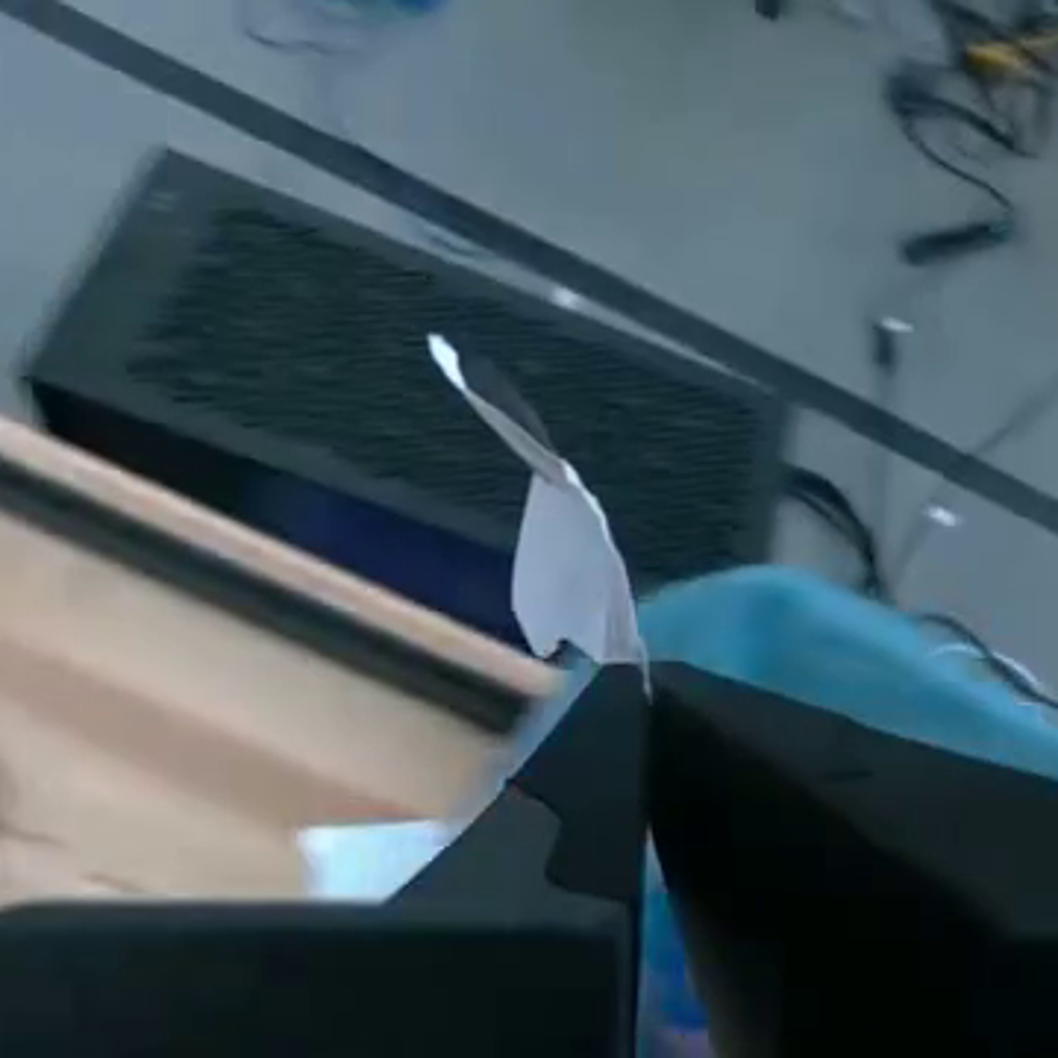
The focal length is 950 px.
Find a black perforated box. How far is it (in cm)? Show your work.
Position in the image: (233, 368)
Edges: (78, 284), (764, 557)
Size in pixels = √((764 − 78)² + (557 − 284)²) = 738 px
Physical size ≈ 58.4 cm
Depth = focal length × physical size / size in pixels = 950 × 58.4 / 738 = 75.2 cm
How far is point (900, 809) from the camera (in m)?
0.063
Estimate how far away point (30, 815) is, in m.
0.411
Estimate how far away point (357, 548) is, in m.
0.772
